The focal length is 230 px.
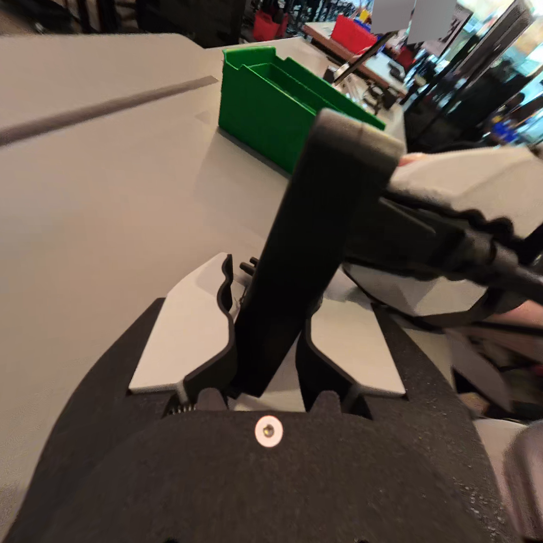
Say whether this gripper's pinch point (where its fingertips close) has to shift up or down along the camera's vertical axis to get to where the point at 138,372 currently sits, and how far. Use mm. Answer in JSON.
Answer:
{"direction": "down", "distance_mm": 37}

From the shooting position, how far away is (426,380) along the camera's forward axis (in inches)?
2.52

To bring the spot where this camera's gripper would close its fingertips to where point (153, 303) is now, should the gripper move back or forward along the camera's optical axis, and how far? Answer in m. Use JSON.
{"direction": "back", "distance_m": 0.055}

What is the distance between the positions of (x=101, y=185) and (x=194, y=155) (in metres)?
0.139

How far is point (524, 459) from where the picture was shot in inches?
10.92

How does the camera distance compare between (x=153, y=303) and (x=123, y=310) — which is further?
(x=123, y=310)

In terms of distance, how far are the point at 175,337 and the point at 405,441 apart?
6.8 cm

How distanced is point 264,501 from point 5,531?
0.176 meters

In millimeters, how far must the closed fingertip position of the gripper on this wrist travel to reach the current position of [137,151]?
271

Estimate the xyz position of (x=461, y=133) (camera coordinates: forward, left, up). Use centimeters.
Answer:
(169.0, -140.9, 102.1)

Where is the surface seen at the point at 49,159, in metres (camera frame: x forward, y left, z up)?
(0.237, 0.232, 0.117)

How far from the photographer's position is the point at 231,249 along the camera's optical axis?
27.0 cm

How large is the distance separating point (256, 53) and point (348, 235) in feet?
1.679

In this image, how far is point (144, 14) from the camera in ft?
3.511

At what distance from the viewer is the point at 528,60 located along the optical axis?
12.585 feet

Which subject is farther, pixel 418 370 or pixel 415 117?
pixel 415 117

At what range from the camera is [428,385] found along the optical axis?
0.063 metres

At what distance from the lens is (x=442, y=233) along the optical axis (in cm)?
7.5

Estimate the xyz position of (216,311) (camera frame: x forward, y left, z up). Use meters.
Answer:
(0.086, 0.021, -0.015)

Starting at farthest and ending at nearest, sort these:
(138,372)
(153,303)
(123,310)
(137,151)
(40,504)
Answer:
(137,151) > (123,310) > (153,303) > (138,372) > (40,504)

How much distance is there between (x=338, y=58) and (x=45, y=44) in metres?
1.648

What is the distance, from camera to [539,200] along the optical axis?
9.1 cm

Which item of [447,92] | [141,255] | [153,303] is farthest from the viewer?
[447,92]

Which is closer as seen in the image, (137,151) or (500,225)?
(500,225)

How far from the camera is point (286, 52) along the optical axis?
1.030m

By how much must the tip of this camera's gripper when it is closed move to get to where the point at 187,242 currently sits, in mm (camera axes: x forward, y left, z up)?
(106, 92, 23)
